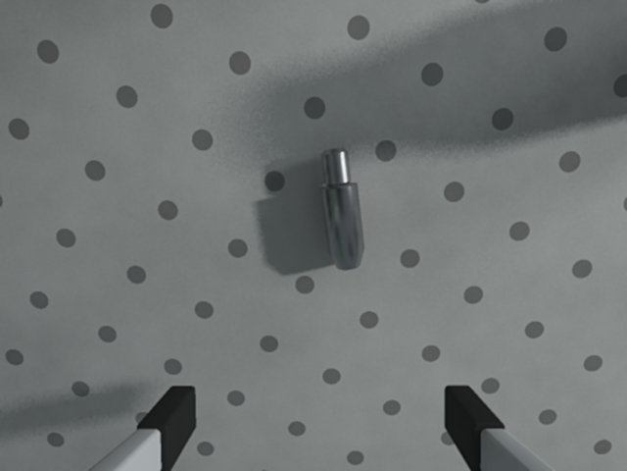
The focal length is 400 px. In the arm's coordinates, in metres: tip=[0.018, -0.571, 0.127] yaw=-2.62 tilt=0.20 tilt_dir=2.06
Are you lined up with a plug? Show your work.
Plug: pixel (341, 210)
Spot straight below the gripper: (319, 324)
Gap right in the picture ~ 0.009 m
Gap up in the picture ~ 0.054 m
Picture right, in the arm's axes = (cos(yaw), sin(yaw)) = (cos(-2.62), sin(-2.62)) = (-0.867, -0.498)
Picture up, in the arm's axes = (-sin(yaw), cos(yaw)) = (0.498, -0.867)
Move = gap right * picture right + gap up * picture up = 0.009 * (-0.867, -0.498) + 0.054 * (0.498, -0.867) = (0.019, -0.051) m
Target = tip + move = (0.018, -0.571) + (0.019, -0.051) = (0.037, -0.622) m
Distance to move = sqrt(0.019**2 + (-0.051)**2) = 0.054 m
Lined up (within 0.02 m)? 0.054 >= 0.02, so no
